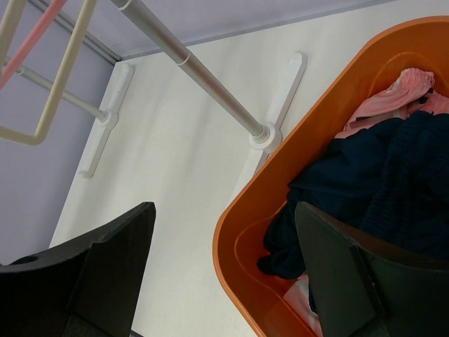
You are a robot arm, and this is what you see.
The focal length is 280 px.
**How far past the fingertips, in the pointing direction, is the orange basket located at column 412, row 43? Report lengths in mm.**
238 millimeters along the approach axis.

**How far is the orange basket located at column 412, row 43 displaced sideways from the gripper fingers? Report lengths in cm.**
Looks like 22.0 centimeters to the right.

